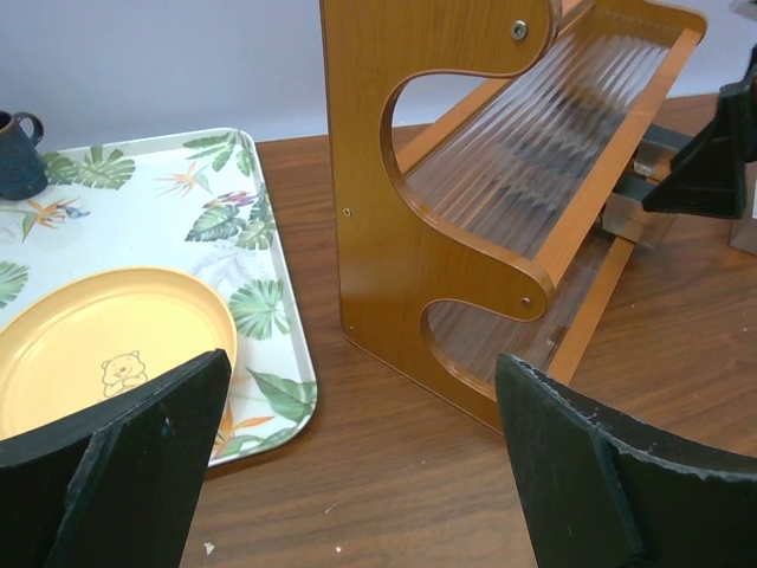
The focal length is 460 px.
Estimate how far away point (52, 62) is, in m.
0.526
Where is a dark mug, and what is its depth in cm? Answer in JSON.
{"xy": [21, 166], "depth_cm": 50.2}
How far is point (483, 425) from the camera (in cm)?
37.3
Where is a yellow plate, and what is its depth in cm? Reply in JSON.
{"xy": [116, 328], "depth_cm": 40.3}
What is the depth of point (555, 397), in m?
0.104
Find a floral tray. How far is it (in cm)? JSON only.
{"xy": [180, 201], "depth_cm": 52.9}
